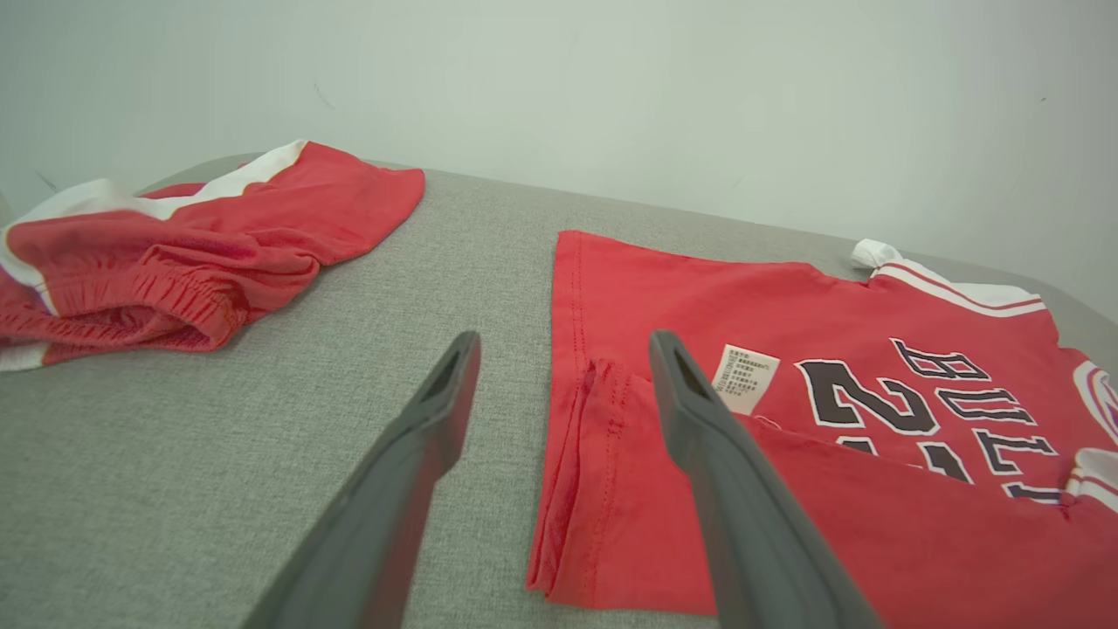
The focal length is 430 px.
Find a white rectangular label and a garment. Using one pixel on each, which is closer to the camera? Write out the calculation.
White rectangular label: pixel (747, 368), depth ≈ 18.3 cm
Garment: pixel (929, 416), depth ≈ 22.3 cm
Compare the depths: 18.3 < 22.3
Answer: white rectangular label
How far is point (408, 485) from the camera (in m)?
0.066
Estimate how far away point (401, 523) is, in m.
0.062
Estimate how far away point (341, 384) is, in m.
0.188
